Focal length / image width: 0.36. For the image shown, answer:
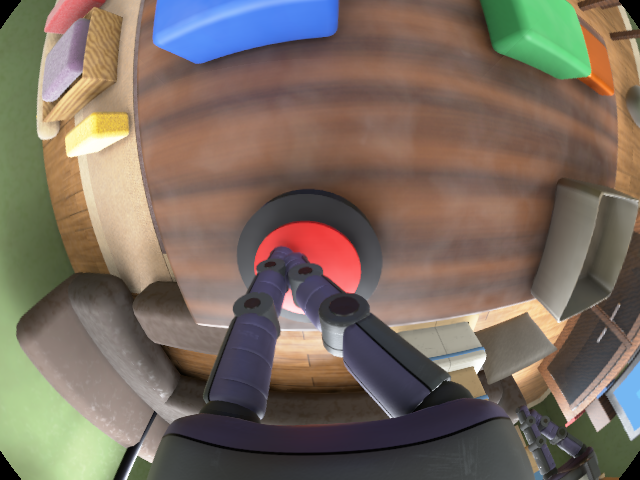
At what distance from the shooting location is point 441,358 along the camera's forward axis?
0.483 meters

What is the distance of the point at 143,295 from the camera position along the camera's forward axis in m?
0.986

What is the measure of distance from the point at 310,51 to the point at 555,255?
28.8 cm

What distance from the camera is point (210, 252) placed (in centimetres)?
18.9

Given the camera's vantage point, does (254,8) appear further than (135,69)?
No

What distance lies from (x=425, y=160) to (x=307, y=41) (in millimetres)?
122

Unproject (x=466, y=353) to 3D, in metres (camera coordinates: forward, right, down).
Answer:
(0.477, 0.390, 0.302)

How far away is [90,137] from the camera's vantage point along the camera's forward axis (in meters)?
0.584

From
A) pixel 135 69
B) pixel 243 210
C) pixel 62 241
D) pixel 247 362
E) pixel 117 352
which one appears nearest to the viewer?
pixel 247 362

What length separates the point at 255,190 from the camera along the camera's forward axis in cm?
16.5

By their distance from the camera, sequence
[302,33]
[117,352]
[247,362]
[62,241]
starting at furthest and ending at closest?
[62,241]
[117,352]
[302,33]
[247,362]

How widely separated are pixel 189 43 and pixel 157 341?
1443mm

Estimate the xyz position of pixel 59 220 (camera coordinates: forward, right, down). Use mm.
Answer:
(1089, -2311, -173)

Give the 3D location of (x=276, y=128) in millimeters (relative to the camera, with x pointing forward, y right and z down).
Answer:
(147, -30, -78)

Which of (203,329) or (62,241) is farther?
(62,241)

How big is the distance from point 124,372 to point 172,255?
1878 mm

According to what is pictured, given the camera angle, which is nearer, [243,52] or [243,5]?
[243,5]

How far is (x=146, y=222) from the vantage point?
1.014 m

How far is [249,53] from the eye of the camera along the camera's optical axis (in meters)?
0.123

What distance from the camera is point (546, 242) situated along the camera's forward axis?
0.529 ft

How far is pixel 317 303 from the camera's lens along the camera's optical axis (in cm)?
8.9

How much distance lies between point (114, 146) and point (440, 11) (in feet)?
4.862
